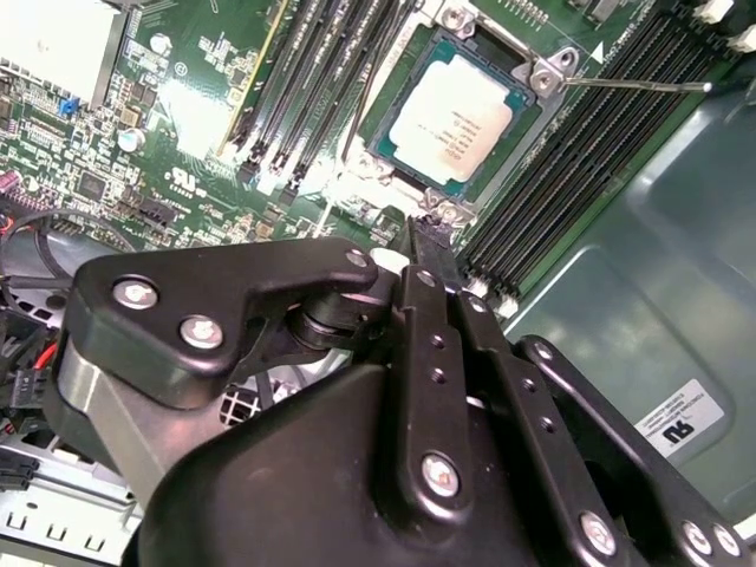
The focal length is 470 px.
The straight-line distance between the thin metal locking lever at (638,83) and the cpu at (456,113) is 7.0 cm.
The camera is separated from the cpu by 19.9 cm.
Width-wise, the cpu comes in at 4.4 cm.
